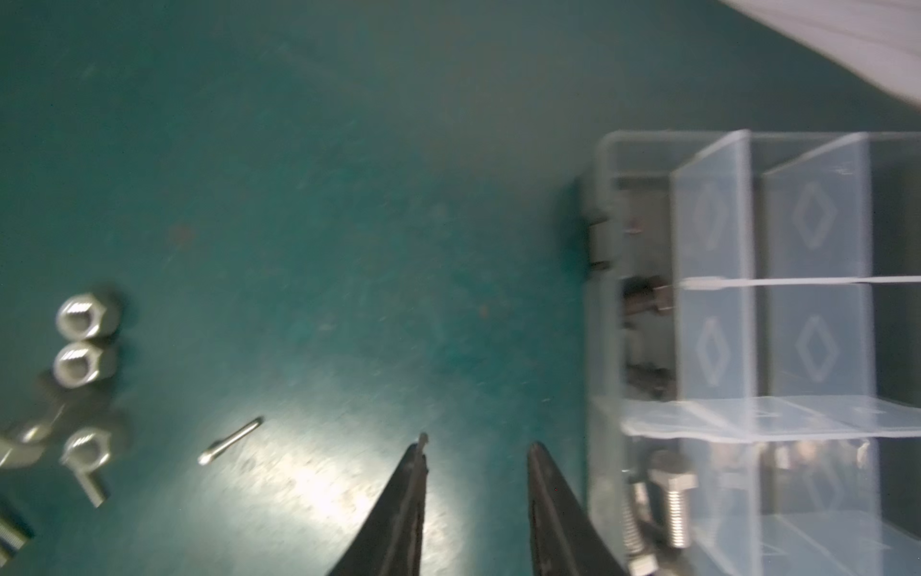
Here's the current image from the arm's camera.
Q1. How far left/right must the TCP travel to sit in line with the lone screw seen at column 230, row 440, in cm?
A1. Left 15.1 centimeters.

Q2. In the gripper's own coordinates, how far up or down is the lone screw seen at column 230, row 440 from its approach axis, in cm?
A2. Down 9.0 centimeters.

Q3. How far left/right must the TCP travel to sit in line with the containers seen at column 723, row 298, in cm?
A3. Right 13.5 centimeters.

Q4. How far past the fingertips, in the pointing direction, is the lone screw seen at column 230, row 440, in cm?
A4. Around 7.9 centimeters.

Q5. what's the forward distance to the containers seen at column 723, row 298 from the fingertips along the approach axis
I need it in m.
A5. Around 0.086 meters.

